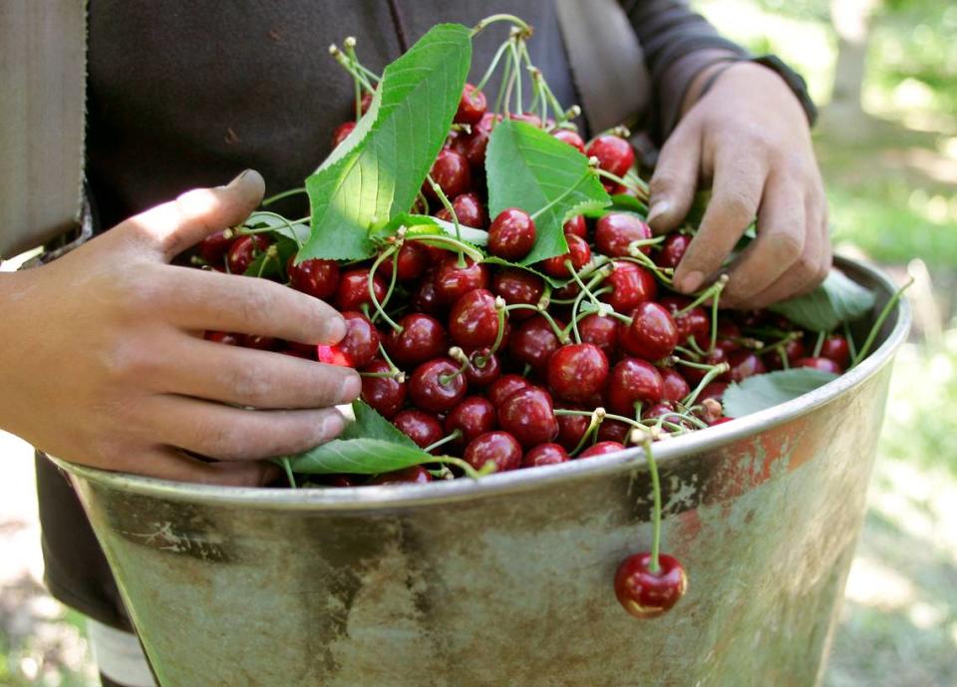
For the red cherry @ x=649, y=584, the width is 24 mm.
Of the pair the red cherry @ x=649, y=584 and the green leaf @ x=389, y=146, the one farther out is the green leaf.
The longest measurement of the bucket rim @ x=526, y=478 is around 276 mm.
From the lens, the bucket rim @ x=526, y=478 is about 432 mm away.
